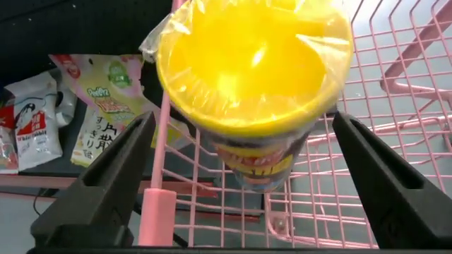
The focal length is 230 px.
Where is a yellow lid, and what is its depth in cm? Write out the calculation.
Pixel: (255, 53)
Edges: (157, 68), (348, 68)
Size in pixels = 348 - 157 = 191 px
Real size ≈ 6.5 cm
Distance from the camera = focal length · real size / size in pixels = 230 · 6.5 / 191 = 7.8 cm
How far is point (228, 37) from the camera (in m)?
0.084
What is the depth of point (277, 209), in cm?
74.0
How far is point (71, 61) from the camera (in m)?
0.321
